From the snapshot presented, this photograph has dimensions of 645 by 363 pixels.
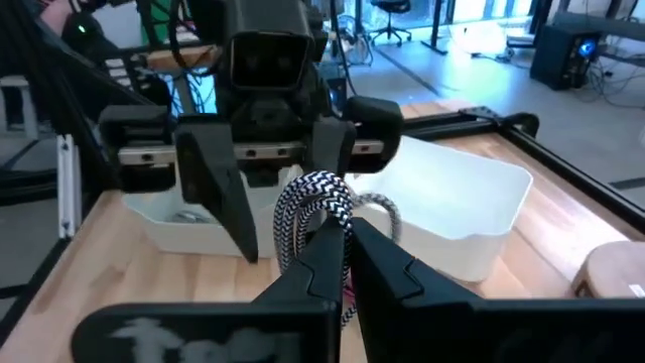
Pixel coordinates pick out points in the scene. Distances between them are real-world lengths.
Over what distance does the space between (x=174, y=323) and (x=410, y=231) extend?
0.35 m

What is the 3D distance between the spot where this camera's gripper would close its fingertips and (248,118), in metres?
0.12

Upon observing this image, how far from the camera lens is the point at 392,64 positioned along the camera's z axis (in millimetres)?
3881

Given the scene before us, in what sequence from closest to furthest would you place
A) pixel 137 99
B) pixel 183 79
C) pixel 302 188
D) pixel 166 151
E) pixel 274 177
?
pixel 302 188 < pixel 166 151 < pixel 274 177 < pixel 137 99 < pixel 183 79

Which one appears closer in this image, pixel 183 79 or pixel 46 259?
pixel 46 259

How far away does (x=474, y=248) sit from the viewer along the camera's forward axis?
318 mm

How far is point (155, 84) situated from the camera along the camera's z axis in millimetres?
1548

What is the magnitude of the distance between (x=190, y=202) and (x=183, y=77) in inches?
56.50

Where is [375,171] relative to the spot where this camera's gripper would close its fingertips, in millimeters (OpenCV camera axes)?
(32, -24, 146)

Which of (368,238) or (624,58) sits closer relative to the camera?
(368,238)

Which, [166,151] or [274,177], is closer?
[166,151]

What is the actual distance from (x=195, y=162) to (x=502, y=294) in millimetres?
330

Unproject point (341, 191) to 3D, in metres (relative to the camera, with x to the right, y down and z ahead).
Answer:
(0.007, 0.004, 0.113)

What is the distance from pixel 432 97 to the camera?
2.94 metres

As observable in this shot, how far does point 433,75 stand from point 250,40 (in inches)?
143.09

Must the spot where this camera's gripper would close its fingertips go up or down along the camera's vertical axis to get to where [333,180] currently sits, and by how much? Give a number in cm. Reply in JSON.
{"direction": "up", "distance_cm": 1.8}

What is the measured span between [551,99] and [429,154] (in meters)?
2.99

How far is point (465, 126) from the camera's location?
2.041 feet

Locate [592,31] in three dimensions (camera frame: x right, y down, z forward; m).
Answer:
(2.261, -1.229, 2.702)

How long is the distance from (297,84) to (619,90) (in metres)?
3.73

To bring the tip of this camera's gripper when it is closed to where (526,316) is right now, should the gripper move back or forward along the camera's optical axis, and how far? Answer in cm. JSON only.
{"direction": "back", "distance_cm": 7.5}

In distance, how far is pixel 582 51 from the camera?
2.78 metres

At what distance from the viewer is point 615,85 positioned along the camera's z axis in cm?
288.3

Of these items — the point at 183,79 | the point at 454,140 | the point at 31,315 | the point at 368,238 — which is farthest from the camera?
the point at 183,79

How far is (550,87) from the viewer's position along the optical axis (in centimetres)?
297.0

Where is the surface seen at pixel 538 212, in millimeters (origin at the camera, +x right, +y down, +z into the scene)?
(293, 44, 437)

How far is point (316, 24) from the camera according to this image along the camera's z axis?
0.19 meters
